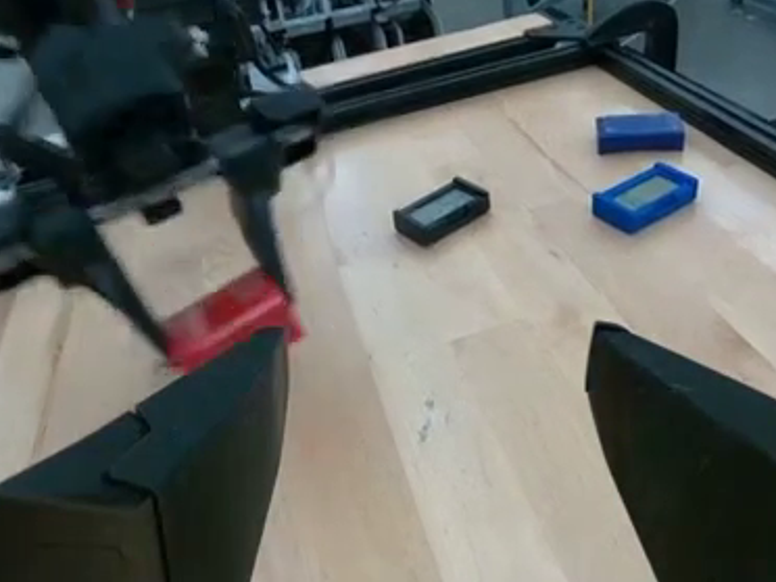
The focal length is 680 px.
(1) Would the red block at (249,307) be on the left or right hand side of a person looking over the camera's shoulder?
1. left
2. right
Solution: 1
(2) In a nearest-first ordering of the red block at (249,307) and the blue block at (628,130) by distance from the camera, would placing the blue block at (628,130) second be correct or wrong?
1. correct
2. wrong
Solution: 1
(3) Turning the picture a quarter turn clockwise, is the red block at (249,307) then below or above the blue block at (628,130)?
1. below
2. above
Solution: 2
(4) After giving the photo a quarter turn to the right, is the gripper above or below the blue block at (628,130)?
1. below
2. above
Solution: 2
